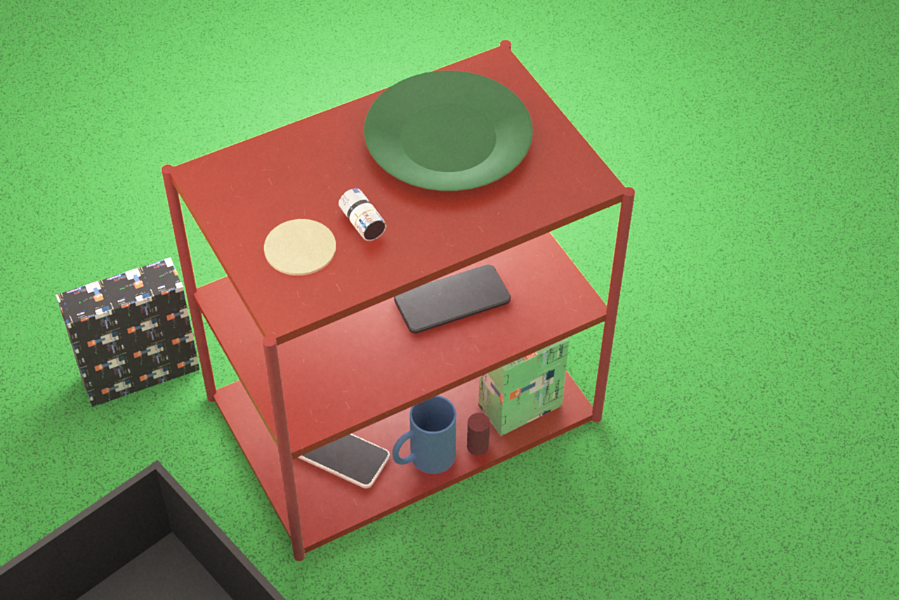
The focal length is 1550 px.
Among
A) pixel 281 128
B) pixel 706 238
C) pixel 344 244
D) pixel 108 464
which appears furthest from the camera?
pixel 706 238

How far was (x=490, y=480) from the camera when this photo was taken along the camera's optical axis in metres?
2.273

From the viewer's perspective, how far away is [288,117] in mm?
2739

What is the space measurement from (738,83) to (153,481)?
132.5 cm

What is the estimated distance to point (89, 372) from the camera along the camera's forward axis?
7.501 feet

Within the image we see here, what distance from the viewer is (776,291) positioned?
2.500 meters

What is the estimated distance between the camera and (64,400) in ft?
7.731

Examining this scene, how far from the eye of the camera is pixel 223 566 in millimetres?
2081

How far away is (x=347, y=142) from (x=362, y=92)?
2.626 ft

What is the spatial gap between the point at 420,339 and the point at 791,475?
60.7 cm

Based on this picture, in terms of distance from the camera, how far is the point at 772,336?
8.011 ft

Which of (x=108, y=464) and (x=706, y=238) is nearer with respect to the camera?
(x=108, y=464)

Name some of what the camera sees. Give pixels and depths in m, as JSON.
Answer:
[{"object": "phone", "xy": [452, 298], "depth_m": 2.141}, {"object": "cylinder", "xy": [478, 434], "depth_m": 2.237}]

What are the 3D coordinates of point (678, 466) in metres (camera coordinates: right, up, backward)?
(0.339, -0.247, -2.290)

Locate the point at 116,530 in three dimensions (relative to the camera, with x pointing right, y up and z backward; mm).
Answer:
(-453, -313, -2106)

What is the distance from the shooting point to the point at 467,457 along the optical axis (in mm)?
2279

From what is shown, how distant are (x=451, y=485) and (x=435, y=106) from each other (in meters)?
0.575
